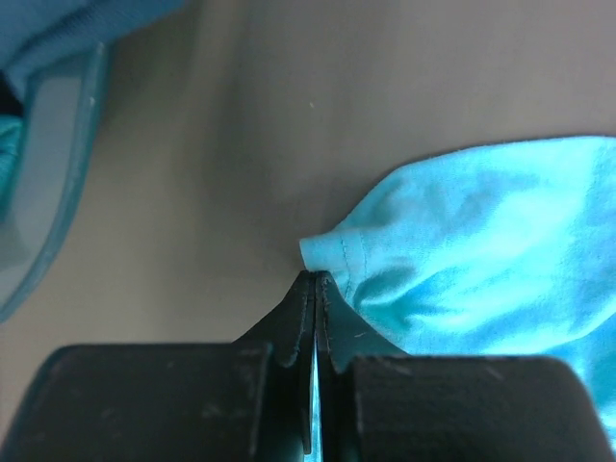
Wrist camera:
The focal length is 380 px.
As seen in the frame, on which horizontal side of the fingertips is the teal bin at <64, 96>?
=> Left
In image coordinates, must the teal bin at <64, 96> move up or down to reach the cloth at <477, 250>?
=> Down
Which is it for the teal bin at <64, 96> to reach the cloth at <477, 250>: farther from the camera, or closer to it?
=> Farther
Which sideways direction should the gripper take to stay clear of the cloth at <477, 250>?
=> Left
